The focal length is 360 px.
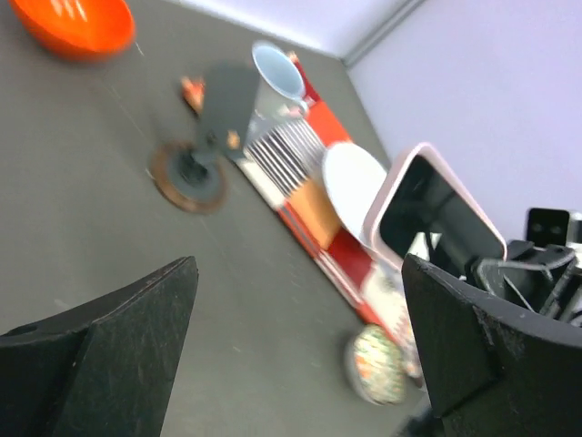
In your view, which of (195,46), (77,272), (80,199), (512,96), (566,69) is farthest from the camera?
(512,96)

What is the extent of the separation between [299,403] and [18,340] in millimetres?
384

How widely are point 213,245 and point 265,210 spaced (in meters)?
0.105

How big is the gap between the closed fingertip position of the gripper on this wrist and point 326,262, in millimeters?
361

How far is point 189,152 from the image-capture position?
1.395 ft

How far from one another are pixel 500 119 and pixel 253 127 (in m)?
0.520

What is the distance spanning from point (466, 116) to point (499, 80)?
88 millimetres

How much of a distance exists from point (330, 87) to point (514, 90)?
1.208 feet

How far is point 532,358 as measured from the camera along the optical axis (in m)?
0.065

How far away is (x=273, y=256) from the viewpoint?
18.25 inches

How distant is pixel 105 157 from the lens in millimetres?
366

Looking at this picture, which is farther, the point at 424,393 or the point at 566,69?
the point at 566,69

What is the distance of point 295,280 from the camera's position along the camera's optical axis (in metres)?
0.470

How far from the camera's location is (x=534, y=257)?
0.317 meters

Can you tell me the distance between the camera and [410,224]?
0.234m

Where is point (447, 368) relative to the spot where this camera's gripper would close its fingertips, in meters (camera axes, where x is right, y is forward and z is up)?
(0.044, -0.046, -0.025)

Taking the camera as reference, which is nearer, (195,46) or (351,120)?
(195,46)

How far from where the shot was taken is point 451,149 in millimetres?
791

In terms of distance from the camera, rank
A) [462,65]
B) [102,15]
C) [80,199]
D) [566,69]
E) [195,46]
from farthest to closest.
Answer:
[462,65]
[566,69]
[195,46]
[102,15]
[80,199]

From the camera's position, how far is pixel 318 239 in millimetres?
523

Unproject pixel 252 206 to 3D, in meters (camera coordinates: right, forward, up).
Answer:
(-0.058, 0.476, 0.017)

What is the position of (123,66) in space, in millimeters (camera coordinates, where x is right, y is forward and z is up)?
(-210, 429, 185)

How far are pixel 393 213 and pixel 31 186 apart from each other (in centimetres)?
30.7

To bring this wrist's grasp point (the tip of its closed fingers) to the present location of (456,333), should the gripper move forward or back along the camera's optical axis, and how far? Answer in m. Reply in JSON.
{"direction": "back", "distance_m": 0.052}

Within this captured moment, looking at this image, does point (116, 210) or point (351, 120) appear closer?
point (116, 210)

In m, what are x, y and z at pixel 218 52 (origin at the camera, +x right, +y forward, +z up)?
(-0.124, 0.570, 0.269)

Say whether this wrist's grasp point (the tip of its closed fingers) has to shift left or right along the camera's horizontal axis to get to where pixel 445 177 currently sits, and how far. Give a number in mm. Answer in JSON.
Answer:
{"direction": "right", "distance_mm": 101}
